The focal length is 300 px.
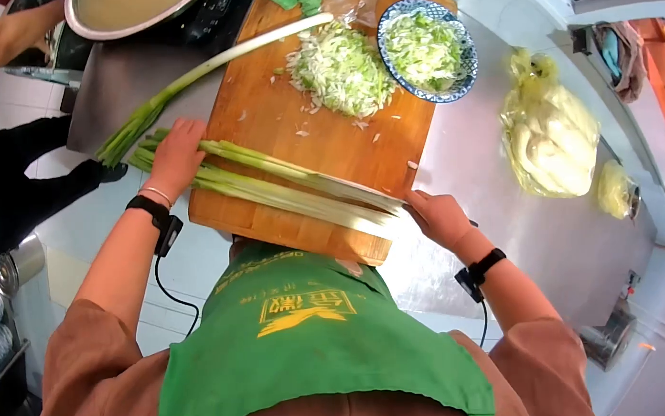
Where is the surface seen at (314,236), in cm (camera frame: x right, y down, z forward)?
(-3.6, 5.7, 59.1)

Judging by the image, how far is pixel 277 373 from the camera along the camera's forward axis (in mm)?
149

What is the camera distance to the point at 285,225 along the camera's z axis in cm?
57.7

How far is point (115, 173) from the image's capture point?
1082 mm

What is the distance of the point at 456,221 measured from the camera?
1.488 ft

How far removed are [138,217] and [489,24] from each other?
86.0 centimetres

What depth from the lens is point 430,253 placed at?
0.692m

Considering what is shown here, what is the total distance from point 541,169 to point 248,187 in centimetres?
72.3

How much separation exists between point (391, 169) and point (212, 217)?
14.72 inches

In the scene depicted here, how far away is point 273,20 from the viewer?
486 mm

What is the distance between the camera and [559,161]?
0.614 metres

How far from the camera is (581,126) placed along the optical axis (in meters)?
0.583

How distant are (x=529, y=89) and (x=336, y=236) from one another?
643mm

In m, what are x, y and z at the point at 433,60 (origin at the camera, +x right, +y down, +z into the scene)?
(0.199, -0.295, 0.507)

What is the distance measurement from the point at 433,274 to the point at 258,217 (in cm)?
45.6

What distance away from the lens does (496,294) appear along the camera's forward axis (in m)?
0.381

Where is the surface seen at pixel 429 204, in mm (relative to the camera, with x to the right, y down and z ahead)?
(160, -7, 468)

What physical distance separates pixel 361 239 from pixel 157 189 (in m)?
0.406
